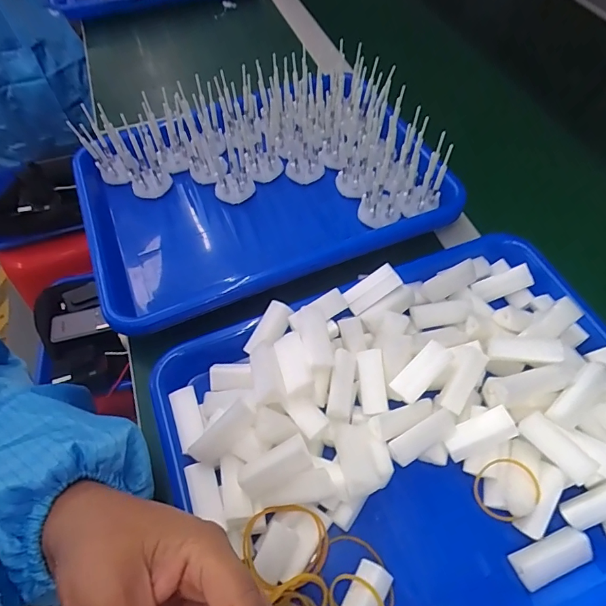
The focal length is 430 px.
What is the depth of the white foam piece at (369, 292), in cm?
33.5
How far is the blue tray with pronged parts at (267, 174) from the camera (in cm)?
40.7
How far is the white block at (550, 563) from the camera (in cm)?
26.1
